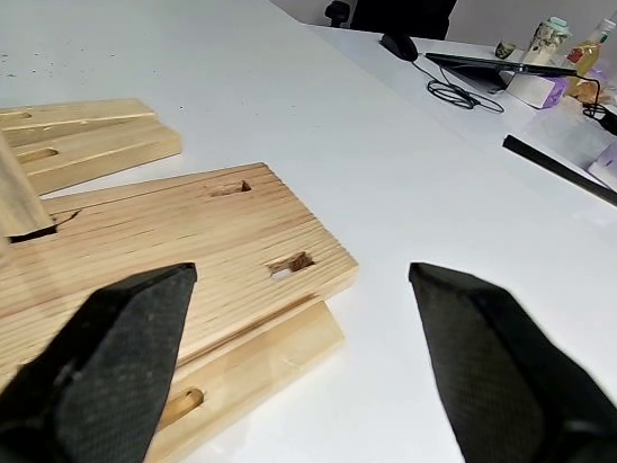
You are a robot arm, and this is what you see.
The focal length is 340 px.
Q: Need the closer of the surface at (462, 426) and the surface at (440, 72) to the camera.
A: The closer one is the surface at (462, 426).
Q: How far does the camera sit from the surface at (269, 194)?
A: It's 259 mm away.
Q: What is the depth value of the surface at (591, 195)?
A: 475 mm.
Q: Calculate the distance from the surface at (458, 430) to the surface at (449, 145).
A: They're about 454 mm apart.
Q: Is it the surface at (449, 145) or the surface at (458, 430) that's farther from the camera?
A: The surface at (449, 145) is further away.
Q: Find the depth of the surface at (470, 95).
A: The surface at (470, 95) sits about 653 mm away.
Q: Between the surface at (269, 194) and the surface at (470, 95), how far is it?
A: It comes to 564 mm.
